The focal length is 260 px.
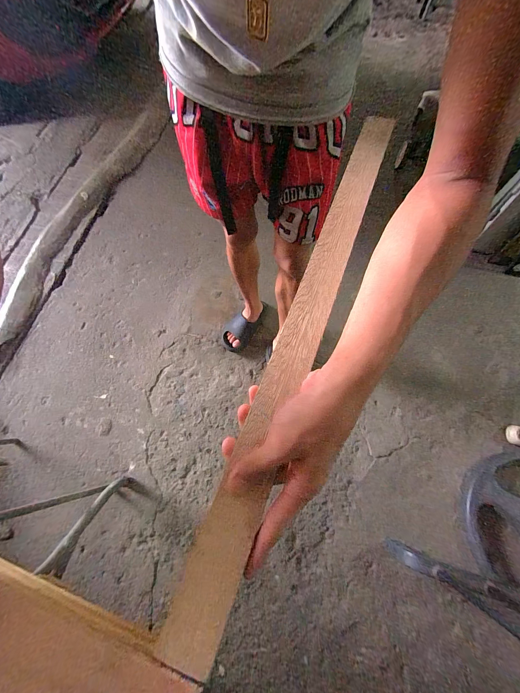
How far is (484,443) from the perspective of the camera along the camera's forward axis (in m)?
0.981

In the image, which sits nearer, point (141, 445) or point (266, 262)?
point (141, 445)

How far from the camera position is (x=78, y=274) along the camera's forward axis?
1271mm

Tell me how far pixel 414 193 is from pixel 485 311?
4.261 feet

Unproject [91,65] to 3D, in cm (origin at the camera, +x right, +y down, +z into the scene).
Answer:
(-99.4, -165.0, 157.2)

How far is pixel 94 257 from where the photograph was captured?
130.5 cm

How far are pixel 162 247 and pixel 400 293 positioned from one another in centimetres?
135.9

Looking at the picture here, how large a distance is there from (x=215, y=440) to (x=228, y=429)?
5.9 centimetres

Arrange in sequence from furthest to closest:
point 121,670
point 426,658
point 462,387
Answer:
point 462,387, point 426,658, point 121,670

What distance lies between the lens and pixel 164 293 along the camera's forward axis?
4.013 feet

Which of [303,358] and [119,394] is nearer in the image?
[303,358]

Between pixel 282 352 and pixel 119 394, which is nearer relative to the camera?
pixel 282 352

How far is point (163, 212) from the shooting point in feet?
4.665

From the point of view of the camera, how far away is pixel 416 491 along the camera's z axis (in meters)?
0.907

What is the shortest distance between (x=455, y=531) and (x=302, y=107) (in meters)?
1.202

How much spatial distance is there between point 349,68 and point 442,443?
112.2cm

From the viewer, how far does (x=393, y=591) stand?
2.505ft

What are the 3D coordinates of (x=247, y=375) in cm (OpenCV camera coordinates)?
(-5.1, 11.7, 106.1)

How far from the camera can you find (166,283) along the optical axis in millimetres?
1243

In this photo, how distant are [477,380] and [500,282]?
0.502 m

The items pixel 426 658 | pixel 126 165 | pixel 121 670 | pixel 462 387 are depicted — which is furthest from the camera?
pixel 126 165

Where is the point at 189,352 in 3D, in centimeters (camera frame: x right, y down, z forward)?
(-29.3, 2.5, 108.7)

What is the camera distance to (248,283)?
0.922m
